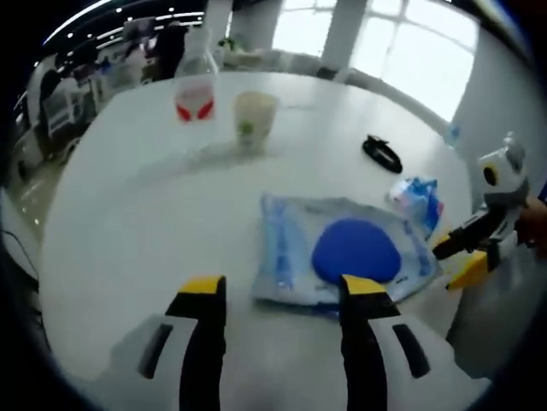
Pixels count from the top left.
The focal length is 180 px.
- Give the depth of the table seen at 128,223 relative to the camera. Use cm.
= 14.7
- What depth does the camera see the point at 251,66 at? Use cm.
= 224.1
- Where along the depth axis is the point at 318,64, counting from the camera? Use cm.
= 200.7
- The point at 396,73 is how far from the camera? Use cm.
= 160.9
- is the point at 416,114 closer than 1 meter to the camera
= Nope
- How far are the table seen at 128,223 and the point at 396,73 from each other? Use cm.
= 284.1
